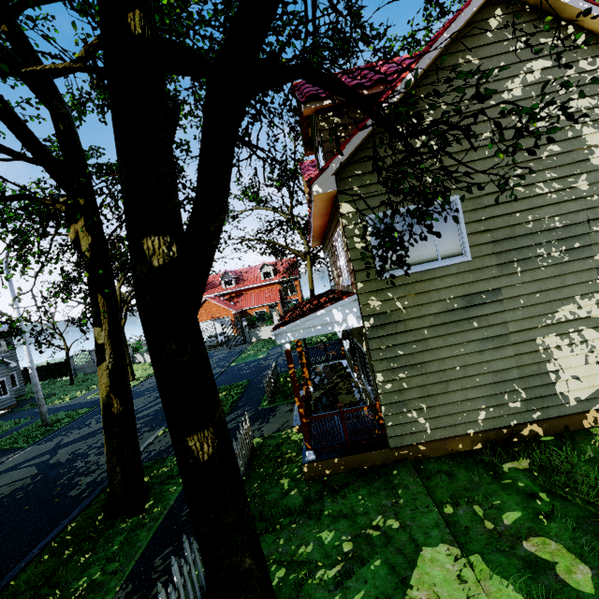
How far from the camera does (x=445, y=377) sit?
6.54 m

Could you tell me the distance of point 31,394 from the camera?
26.2 metres

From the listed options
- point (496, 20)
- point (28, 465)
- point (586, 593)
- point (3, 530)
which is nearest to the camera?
point (586, 593)

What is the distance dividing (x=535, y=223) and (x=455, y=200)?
69.1 inches

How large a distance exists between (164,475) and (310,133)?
1069 cm

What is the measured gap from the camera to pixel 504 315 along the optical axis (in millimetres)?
6445

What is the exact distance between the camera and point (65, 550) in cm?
629

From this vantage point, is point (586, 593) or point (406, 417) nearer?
point (586, 593)

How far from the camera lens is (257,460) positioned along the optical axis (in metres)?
8.15

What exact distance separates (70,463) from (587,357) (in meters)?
15.9

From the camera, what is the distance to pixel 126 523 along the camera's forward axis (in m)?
6.84

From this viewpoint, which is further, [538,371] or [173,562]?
[538,371]

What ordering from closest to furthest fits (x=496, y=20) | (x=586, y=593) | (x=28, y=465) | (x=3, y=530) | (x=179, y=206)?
(x=179, y=206), (x=586, y=593), (x=496, y=20), (x=3, y=530), (x=28, y=465)

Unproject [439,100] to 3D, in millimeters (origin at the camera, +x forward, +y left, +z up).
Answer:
(6277, -2933, 4169)

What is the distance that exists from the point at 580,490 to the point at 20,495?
47.2 feet

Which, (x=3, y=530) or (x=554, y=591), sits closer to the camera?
(x=554, y=591)

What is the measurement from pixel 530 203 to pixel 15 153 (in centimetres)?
1225

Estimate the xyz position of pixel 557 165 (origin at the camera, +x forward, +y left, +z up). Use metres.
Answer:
(6.26, -5.39, 2.81)

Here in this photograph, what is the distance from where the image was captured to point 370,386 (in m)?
8.09

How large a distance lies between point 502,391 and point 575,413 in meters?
1.65

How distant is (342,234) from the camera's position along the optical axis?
688 cm

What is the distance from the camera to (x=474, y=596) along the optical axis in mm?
3758

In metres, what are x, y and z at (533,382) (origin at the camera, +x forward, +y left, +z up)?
(6.48, -5.08, -1.79)
